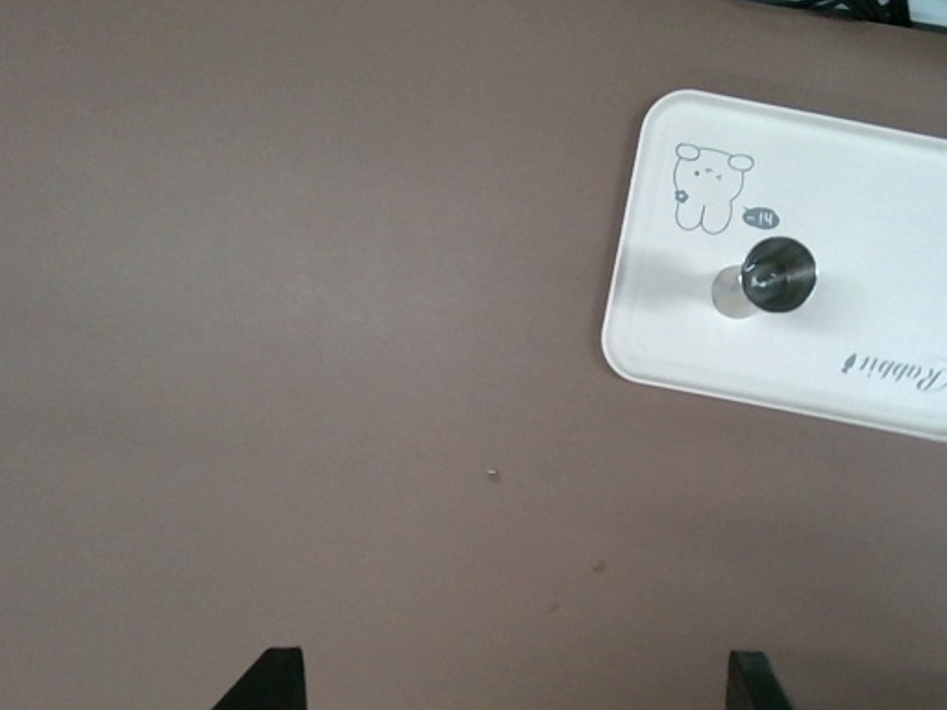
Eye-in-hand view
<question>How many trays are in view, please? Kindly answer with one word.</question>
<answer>One</answer>
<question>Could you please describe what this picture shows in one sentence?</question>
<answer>A white tray printed with a cartoon animal and some lettering sits on a brownish surface with a shiny metallic object on it, while two dark gripper tips show at the bottom edge.</answer>
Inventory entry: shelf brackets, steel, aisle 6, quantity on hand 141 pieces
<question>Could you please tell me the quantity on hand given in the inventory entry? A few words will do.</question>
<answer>141 pieces</answer>
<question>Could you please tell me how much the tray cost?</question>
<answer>I'm afraid the photo doesn't show what the tray cost.</answer>
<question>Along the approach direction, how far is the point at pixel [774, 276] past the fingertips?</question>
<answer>287 mm</answer>
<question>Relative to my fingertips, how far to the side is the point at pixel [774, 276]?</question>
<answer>right 141 mm</answer>
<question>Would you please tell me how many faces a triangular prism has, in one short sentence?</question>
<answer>A triangular prism has five faces.</answer>
